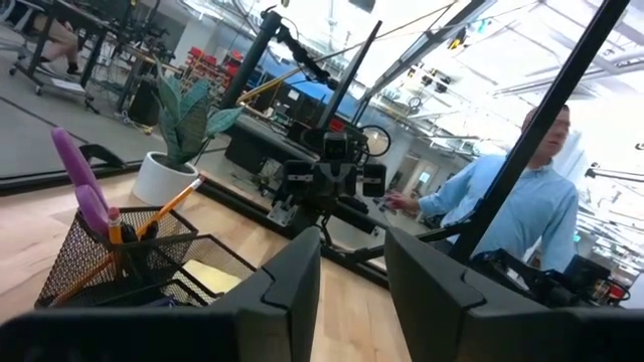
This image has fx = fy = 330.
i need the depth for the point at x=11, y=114 That's 2.20 meters.
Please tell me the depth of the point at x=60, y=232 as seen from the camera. Maybe 0.36 meters.
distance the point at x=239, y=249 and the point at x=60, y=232 roughly 0.25 meters
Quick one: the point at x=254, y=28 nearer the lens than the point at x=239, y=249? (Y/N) N
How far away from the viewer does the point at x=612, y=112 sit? It's about 3.27 meters away.
